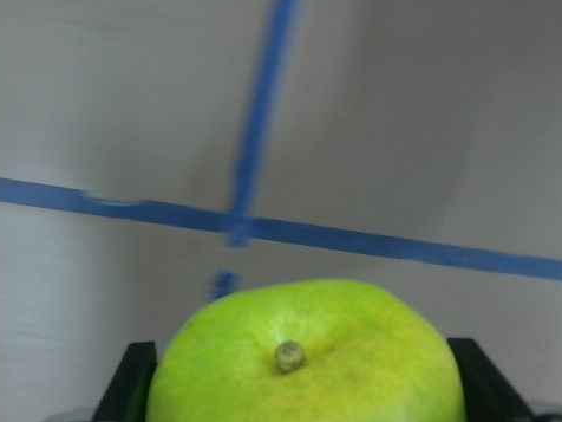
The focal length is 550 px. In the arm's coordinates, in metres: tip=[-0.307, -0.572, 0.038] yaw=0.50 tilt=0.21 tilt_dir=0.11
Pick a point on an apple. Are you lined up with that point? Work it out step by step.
Apple: pixel (306, 377)
Going straight down, the gripper lands at: (262, 286)
Error right in the image ~ -0.007 m (measured in the arm's xy plane; from this camera angle, the point appears right of the landing spot)
Error up in the image ~ 0.016 m (measured in the arm's xy plane; from this camera angle, the point appears below the landing spot)
Image right, in the arm's axes = (cos(yaw), sin(yaw)) = (cos(0.50), sin(0.50)) = (0.878, 0.479)
Image up, in the arm's axes = (-sin(yaw), cos(yaw)) = (-0.479, 0.878)
Move = error right * image right + error up * image up = -0.007 * (0.878, 0.479) + 0.016 * (-0.479, 0.878) = (-0.014, 0.011) m
Goal = tip + move = (-0.307, -0.572) + (-0.014, 0.011) = (-0.321, -0.561) m
Distance to move = sqrt((-0.014)**2 + 0.011**2) = 0.018 m
Lined up (within 0.02 m)? 0.018 < 0.02, so yes
